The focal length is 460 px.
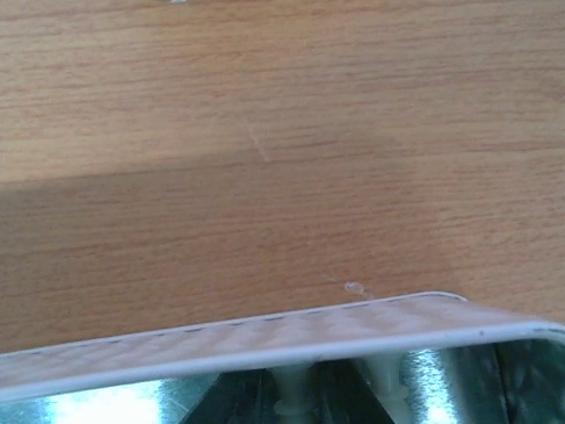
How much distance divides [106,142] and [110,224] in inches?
0.80

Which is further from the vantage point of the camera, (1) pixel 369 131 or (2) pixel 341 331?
(1) pixel 369 131

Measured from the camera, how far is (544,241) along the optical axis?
103 mm

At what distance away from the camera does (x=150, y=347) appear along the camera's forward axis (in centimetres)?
7.3

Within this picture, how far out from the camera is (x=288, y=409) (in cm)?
8.2

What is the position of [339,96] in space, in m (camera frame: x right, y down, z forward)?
(0.014, -0.028, 0.110)

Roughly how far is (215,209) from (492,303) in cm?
6.7

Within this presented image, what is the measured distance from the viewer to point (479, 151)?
0.107 metres

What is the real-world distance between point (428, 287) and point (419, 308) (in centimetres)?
2.9

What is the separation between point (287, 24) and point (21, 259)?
3.38 inches

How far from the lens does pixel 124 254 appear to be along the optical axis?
0.352ft

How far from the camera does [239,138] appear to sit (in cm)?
11.0

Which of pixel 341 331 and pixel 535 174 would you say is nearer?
pixel 341 331

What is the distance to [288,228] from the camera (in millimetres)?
106

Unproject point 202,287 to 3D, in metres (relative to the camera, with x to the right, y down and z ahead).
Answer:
(-0.019, 0.018, 0.106)

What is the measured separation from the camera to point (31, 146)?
11.2 cm

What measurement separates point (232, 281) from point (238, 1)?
6.9 cm

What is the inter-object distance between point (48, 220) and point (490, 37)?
0.380 ft

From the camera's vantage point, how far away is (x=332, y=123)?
0.357ft

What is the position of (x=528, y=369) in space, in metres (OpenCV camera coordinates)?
(0.043, 0.027, 0.077)
